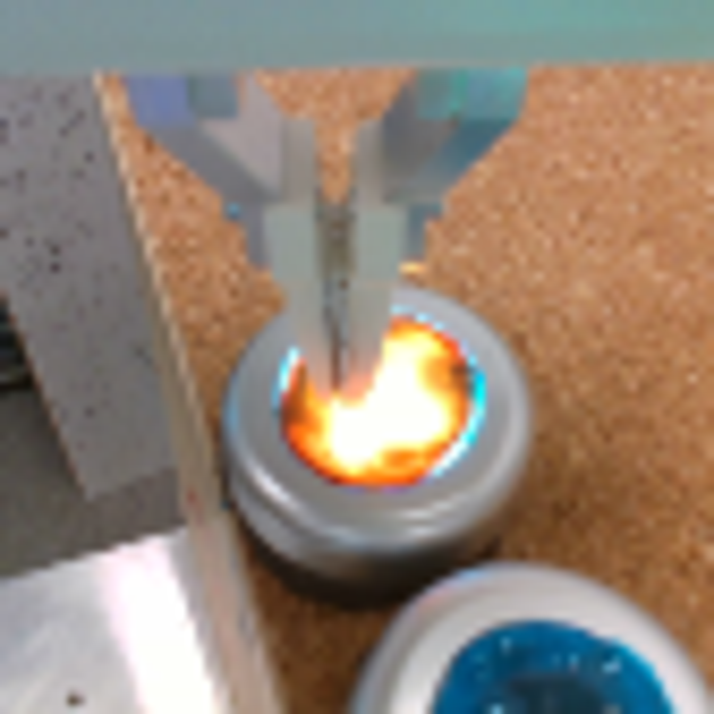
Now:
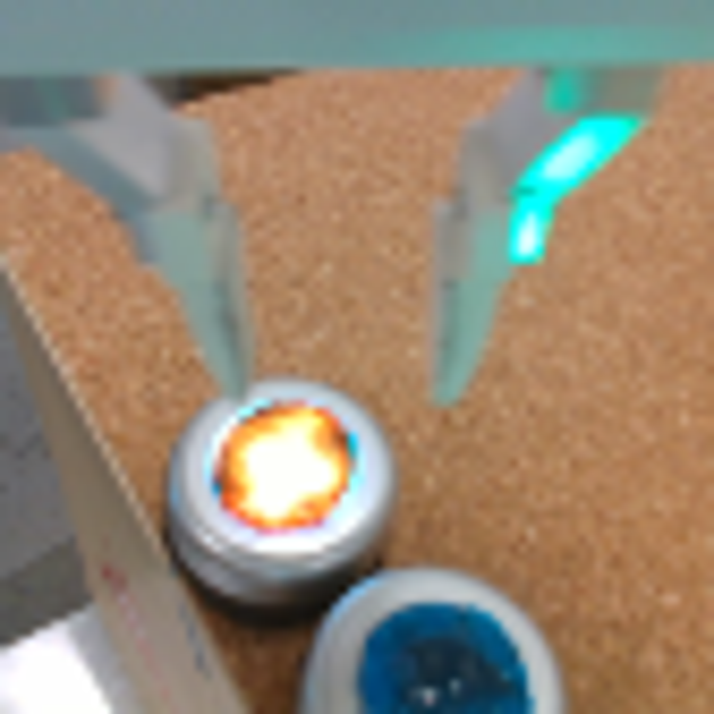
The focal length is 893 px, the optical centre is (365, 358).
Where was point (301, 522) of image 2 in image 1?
[386, 479]
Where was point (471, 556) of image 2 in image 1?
[620, 563]
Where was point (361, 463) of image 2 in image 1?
[482, 412]
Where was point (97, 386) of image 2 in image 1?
[181, 266]
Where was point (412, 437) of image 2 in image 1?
[564, 390]
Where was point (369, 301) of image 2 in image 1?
[533, 214]
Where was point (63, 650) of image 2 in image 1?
[159, 564]
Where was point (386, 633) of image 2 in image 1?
[486, 652]
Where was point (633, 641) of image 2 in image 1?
out of view
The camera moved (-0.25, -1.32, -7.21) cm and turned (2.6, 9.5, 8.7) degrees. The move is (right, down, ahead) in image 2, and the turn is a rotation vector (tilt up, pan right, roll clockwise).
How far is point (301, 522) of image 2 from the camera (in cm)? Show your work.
Match in image 1: (386, 479)
Lens distortion: small
With the camera's turn undone = (386, 479) rotated by (-2.6, -9.5, -8.7) degrees = (259, 528)
Shift in x = 259 - 301 = -42 px
Pixels from centre = 259 - 365 = -106 px
Depth = (focal length * move right - pixels from centre * move ahead) / shift = (893 * (-0.25) - (-106) * (-7.21)) / (-42) = (-223.25 - 764.26) / (-42) = -987.51 / (-42) = 23.5 cm
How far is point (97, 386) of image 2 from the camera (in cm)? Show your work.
Match in image 1: (181, 266)
Lens distortion: small
With the camera's turn undone = (181, 266) rotated by (-2.6, -9.5, -8.7) degrees = (11, 345)
Shift in x = 11 - 97 = -86 px
Pixels from centre = 11 - 365 = -354 px
Depth = (focal length * move right - pixels from centre * move ahead) / shift = (893 * (-0.25) - (-354) * (-7.21)) / (-86) = (-223.25 - 2552.34) / (-86) = -2775.59 / (-86) = 32.3 cm
